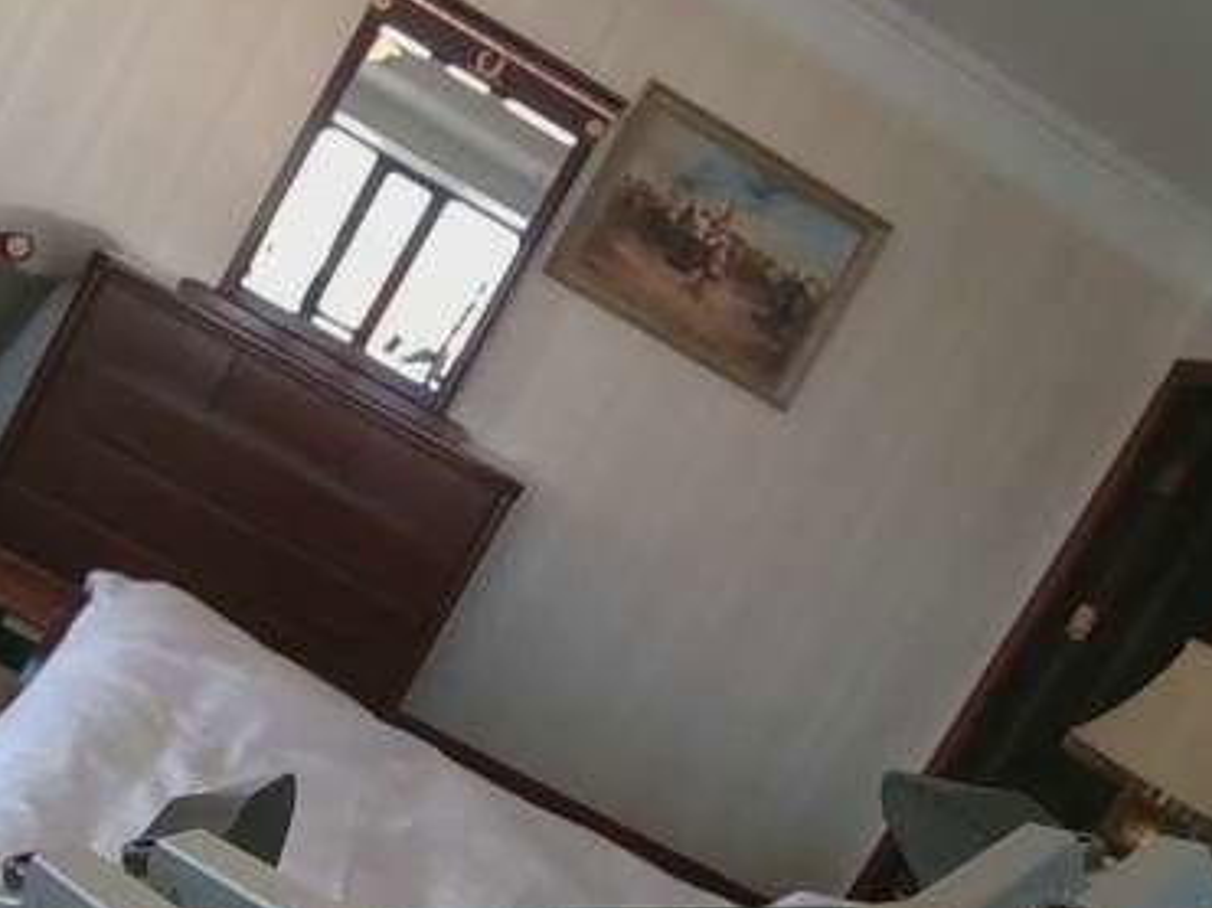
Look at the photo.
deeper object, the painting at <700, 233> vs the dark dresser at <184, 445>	painting
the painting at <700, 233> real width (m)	0.80
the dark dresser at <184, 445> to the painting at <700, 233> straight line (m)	1.52
